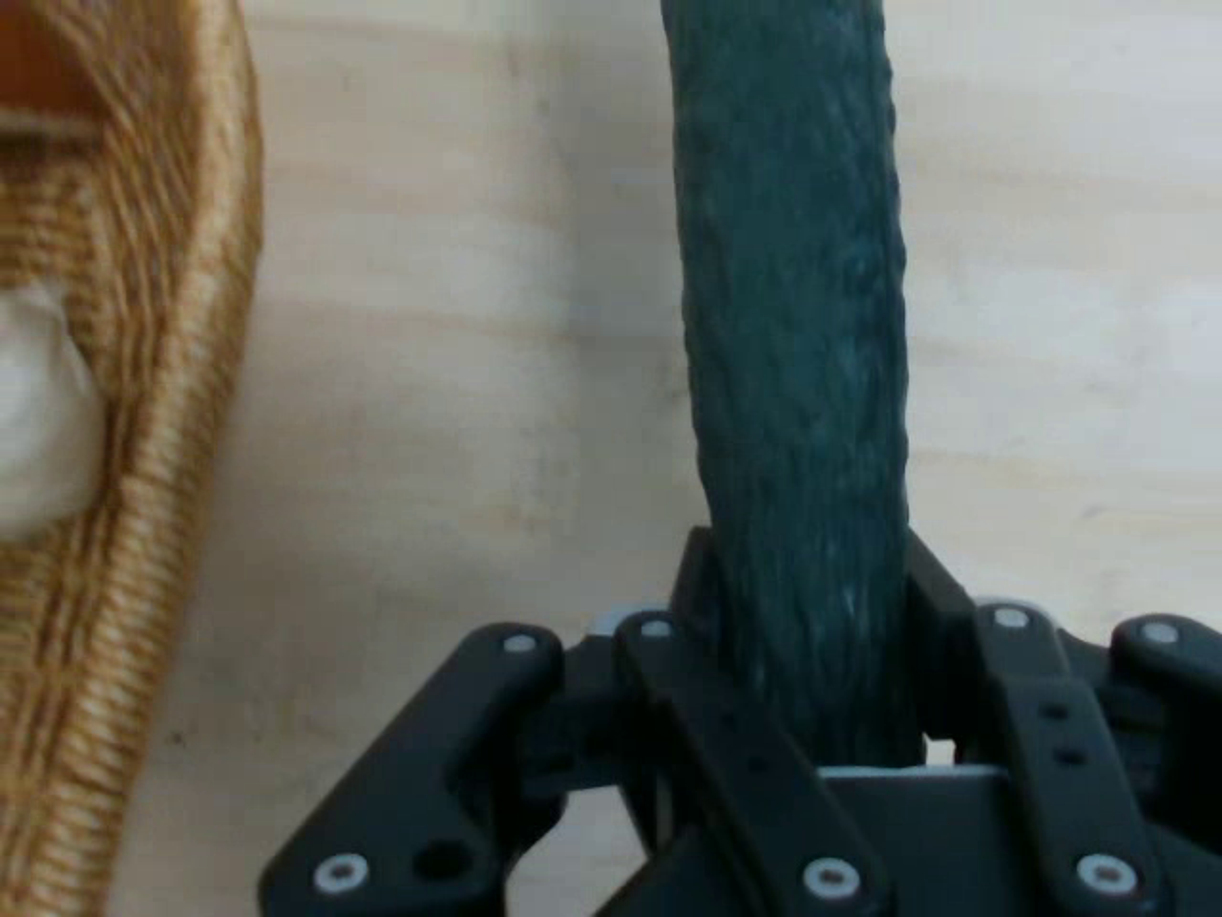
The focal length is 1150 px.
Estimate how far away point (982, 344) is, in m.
0.279
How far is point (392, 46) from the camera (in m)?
0.286
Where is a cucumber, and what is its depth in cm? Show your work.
Pixel: (800, 381)
Edges: (689, 389), (906, 374)
Apparent span = sqrt((906 - 689)^2 + (389 - 374)^2) = 218 px
Physical span ≈ 3.2 cm
Distance from the camera = focal length * physical span / apparent span = 1150 * 3.2 / 218 = 16.9 cm
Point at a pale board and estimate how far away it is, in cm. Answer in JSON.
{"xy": [478, 478], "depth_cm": 26.3}
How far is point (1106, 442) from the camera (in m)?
0.275
